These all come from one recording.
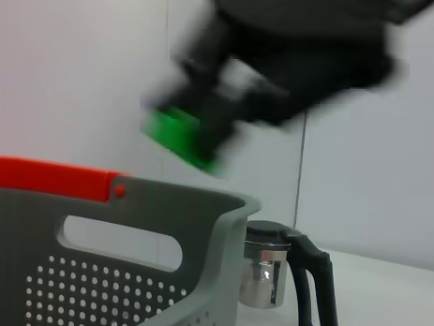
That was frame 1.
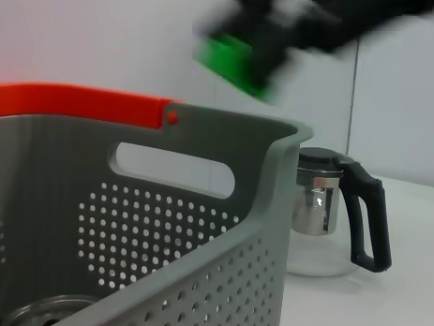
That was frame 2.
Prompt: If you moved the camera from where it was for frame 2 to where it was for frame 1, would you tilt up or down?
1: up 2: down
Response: 1

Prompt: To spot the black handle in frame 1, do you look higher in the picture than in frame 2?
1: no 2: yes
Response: 1

